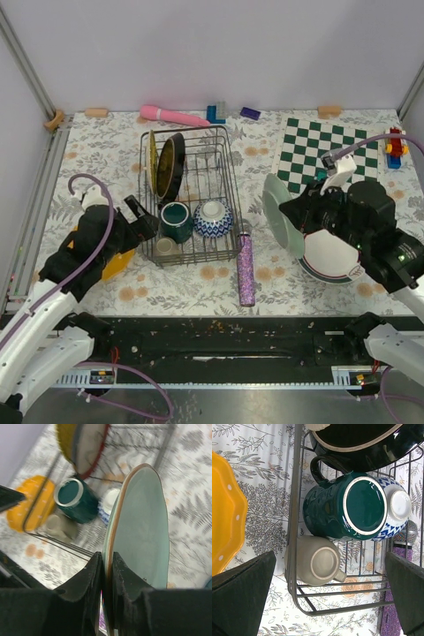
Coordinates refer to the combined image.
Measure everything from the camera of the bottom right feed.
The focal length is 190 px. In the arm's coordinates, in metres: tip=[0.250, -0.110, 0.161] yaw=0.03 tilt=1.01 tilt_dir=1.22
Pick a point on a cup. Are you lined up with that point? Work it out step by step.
Cup: pixel (315, 559)
Where the gripper would land if it went straight down: (283, 549)
Error right in the picture: about 0.026 m
Error up in the picture: about -0.011 m
Picture right, in the arm's axes = (cos(yaw), sin(yaw)) = (cos(0.03), sin(0.03)) = (1.000, 0.030)
Picture up, in the arm's axes = (-sin(yaw), cos(yaw)) = (-0.030, 1.000)
Move = error right * picture right + error up * picture up = 0.026 * (1.000, 0.030) + (-0.011) * (-0.030, 1.000) = (0.026, -0.010) m
Target = tip + move = (0.250, -0.110) + (0.026, -0.010) = (0.276, -0.120) m
Distance to move = sqrt(0.026^2 + (-0.010)^2) = 0.028 m
Lined up (within 0.02 m)? 0.028 >= 0.02, so no
